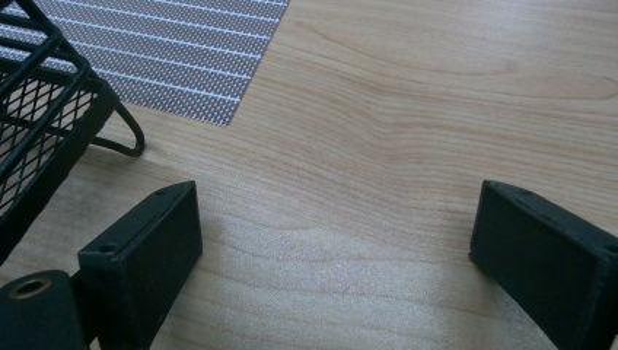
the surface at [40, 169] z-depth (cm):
7.5
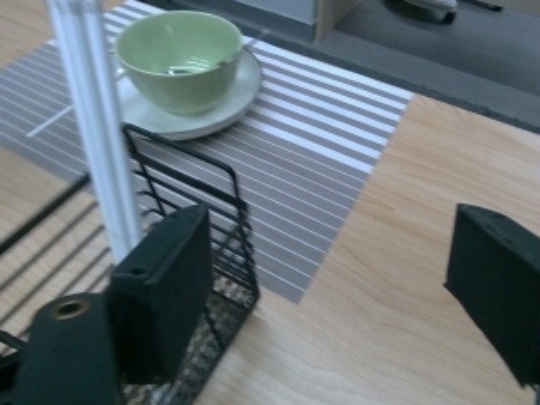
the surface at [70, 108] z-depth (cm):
42.1
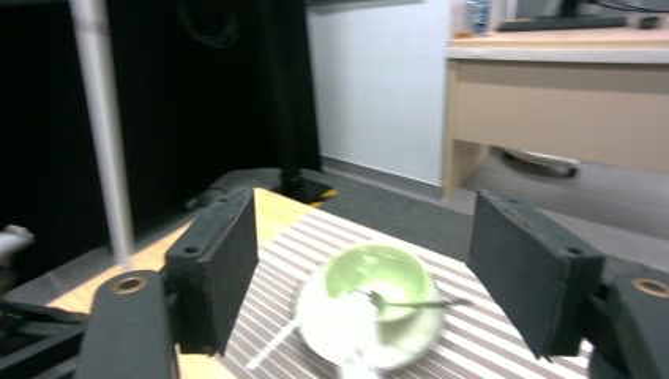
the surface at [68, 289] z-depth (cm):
134.6
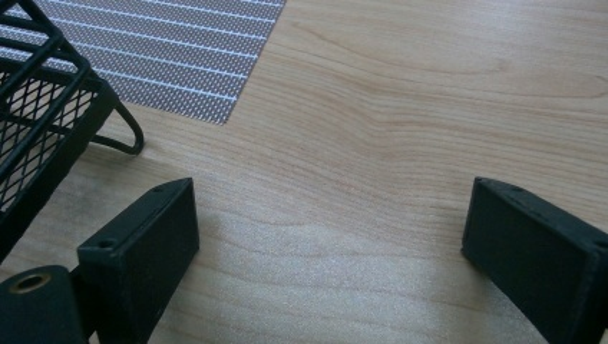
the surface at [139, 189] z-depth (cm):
11.0
